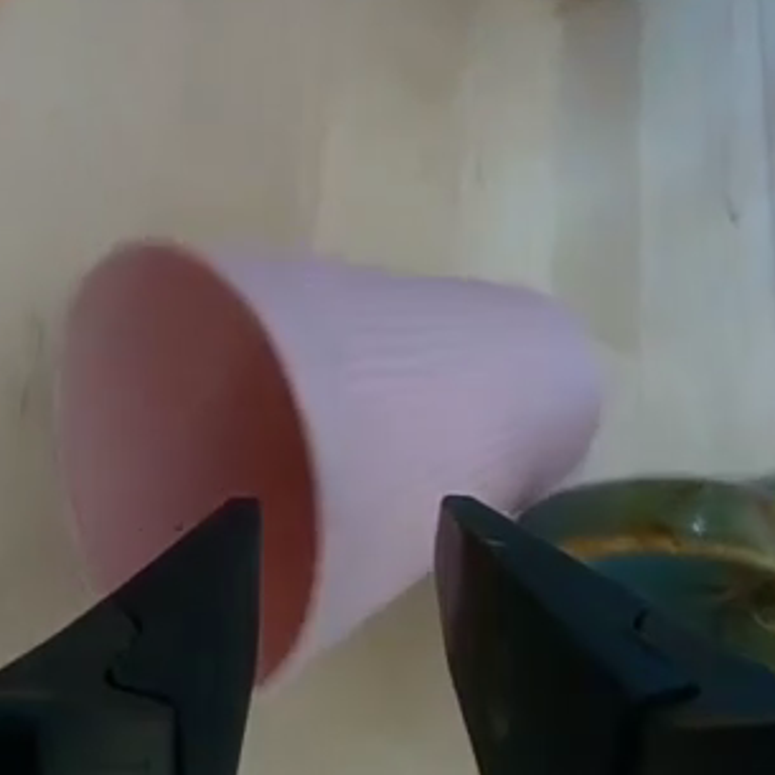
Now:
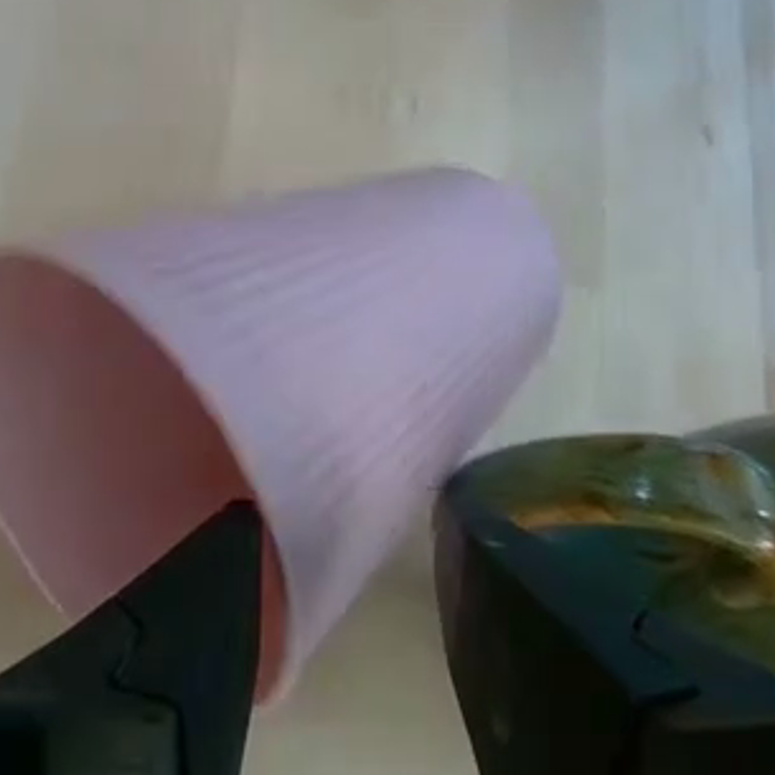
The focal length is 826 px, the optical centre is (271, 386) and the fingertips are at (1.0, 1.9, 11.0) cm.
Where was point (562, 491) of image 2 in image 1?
[634, 523]
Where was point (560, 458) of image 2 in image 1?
[631, 496]
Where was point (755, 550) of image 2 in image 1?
out of view
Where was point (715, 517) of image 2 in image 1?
[762, 549]
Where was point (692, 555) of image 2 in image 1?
[740, 585]
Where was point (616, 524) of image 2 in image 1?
[678, 553]
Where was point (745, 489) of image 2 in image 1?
out of view
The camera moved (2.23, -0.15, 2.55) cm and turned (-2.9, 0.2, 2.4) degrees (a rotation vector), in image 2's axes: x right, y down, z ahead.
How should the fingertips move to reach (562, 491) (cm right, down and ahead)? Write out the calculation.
Match in image 1: (634, 523)
Lens distortion: small
With the camera's turn undone = (634, 523) rotated by (2.9, -0.2, -2.4) degrees = (633, 465)
Disparity in x = 633 - 562 = 71 px
Pixels from centre = 633 - 271 = 362 px
Depth = (focal length * move right - pixels from centre * move ahead) / disparity = (826 * 2.23 - 362 * 2.55) / 71 = (1841.98 - 923.1) / 71 = 918.88 / 71 = 12.9 cm
Right of the camera = (x - centre x) * depth / focal length = (562 - 271) * 12.9 / 826 = 4.5 cm
Down from the camera = (y - centre y) * depth / focal length = (491 - 386) * 12.9 / 826 = 1.6 cm
Offset = (right, down, depth) - fingertips = (4.5, 1.6, 12.9) - (1.0, 1.9, 11.0) = (3.5, -0.3, 1.9) cm
Between the fingers? no
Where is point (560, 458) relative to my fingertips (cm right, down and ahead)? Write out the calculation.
Match in image 1: (631, 496)
Lens distortion: small
With the camera's turn undone = (631, 496) rotated by (2.9, -0.2, -2.4) degrees = (629, 439)
Disparity in x = 629 - 560 = 69 px
Pixels from centre = 629 - 271 = 358 px
Depth = (focal length * move right - pixels from centre * move ahead) / disparity = (826 * 2.23 - 358 * 2.55) / 69 = (1841.98 - 912.9) / 69 = 929.08 / 69 = 13.5 cm
Right of the camera = (x - centre x) * depth / focal length = (560 - 271) * 13.5 / 826 = 4.7 cm
Down from the camera = (y - centre y) * depth / focal length = (458 - 386) * 13.5 / 826 = 1.2 cm
Offset = (right, down, depth) - fingertips = (4.7, 1.2, 13.5) - (1.0, 1.9, 11.0) = (3.7, -0.7, 2.5) cm
Between the fingers? no
